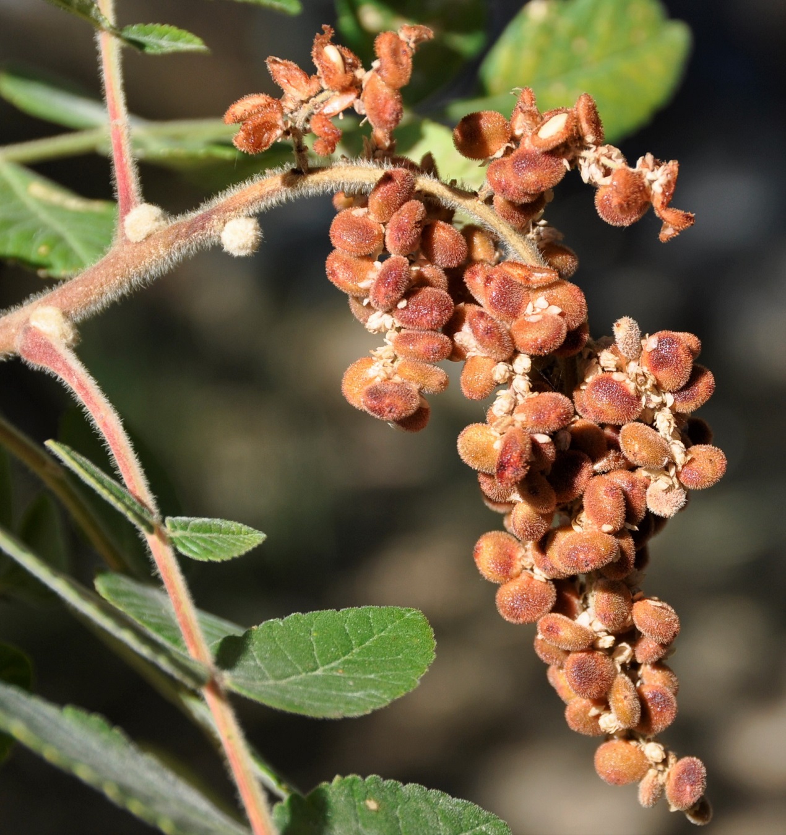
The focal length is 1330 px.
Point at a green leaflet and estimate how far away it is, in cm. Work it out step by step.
Pixel: (331, 660)
Opposite edges: (224, 670), (432, 650)
Size in the image = sqrt((432 - 224)^2 + (670 - 650)^2) = 209 px
Physical size: about 1.9 cm
Depth = focal length * physical size / size in the image = 1330 * 1.9 / 209 = 12.1 cm
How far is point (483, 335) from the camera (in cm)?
11.5
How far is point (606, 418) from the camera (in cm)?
11.8
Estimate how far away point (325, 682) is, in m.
0.12
